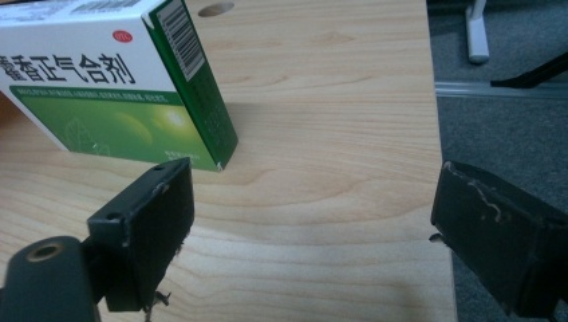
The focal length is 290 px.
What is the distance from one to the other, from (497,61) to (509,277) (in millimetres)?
1259

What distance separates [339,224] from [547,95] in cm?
109.9

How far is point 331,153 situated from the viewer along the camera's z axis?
0.17 m

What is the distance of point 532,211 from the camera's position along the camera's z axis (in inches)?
2.45

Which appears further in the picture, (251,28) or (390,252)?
(251,28)

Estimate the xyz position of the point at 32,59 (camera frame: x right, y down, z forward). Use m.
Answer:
(-0.125, -0.051, 0.144)

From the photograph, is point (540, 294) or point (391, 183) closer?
point (540, 294)

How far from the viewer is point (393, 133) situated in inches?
6.65

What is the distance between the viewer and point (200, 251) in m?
0.14

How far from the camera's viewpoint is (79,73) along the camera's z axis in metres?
0.14

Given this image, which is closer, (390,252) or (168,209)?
(168,209)

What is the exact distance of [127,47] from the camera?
122 mm

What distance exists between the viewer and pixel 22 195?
0.622 feet

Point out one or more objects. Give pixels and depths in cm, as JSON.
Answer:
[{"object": "medicine box", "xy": [114, 87], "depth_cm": 14.4}]

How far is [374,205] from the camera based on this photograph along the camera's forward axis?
0.456ft

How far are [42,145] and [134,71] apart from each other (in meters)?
0.15

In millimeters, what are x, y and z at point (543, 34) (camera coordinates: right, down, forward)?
(980, -480, 1089)

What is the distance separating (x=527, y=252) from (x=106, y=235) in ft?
0.30
